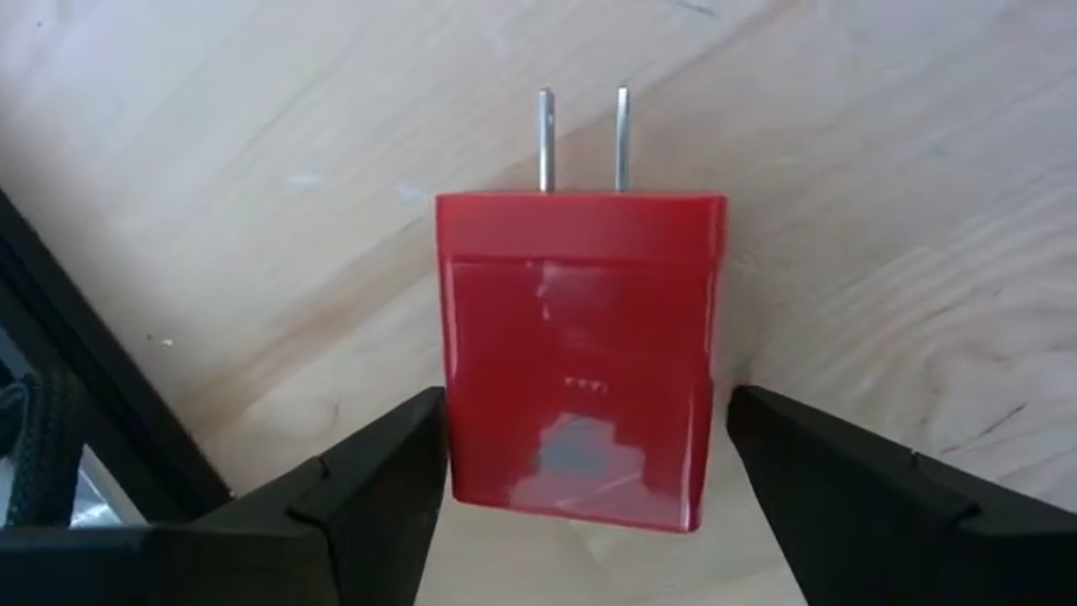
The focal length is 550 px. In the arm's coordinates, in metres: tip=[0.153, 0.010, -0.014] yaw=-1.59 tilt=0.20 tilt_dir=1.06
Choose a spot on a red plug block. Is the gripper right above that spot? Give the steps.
Red plug block: at (581, 270)
Going straight down, the gripper lands at: (593, 404)
Offset right in the image: about -0.001 m
Offset up in the image: about 0.030 m
Image right, in the arm's axes = (cos(yaw), sin(yaw)) = (cos(-1.59), sin(-1.59)) = (-0.019, -1.000)
Image up, in the arm's axes = (-sin(yaw), cos(yaw)) = (1.000, -0.019)
Move = offset right * image right + offset up * image up = -0.001 * (-0.019, -1.000) + 0.030 * (1.000, -0.019) = (0.030, 0.000) m
Target = tip + move = (0.153, 0.010) + (0.030, 0.000) = (0.183, 0.010) m
Distance to move = sqrt(0.030^2 + 0.000^2) = 0.030 m
Lined up (within 0.02 m)? 0.030 >= 0.02, so no
